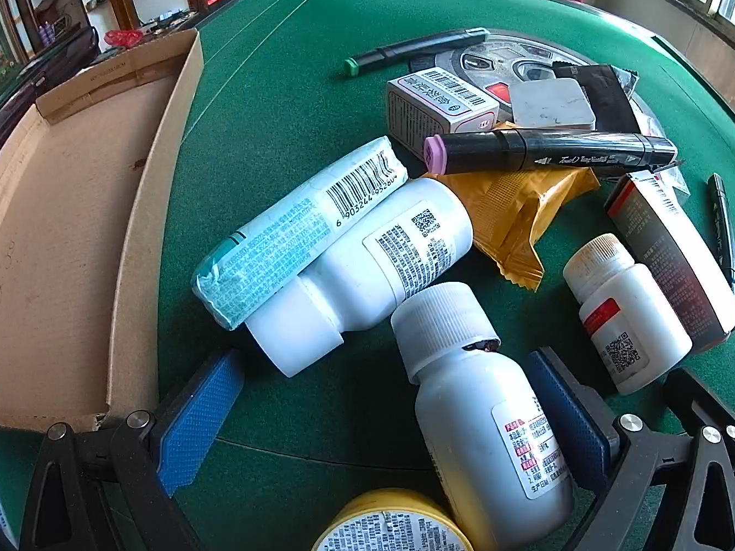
- If someone pokes the right side of the red-label bottle at (625, 313) from the camera's perspective, does it slide farther or closer with respect to the white ribbed-cap bottle at (476, 422)?
- closer
- Put a dot at the midpoint of the red-label bottle at (625, 313) and the white ribbed-cap bottle at (476, 422): is the white ribbed-cap bottle at (476, 422) to the dot's right or left?
- left
- Which way, right or left in the camera's view, would the yellow packet at (515, 214) move if kicked on the side turned toward the bigger white bottle at (367, 274)?
- right
- Suppose a coordinate system puts the bigger white bottle at (367, 274) at a higher x than the yellow packet at (515, 214). Toward which image side, left or right, does x increase?
- left
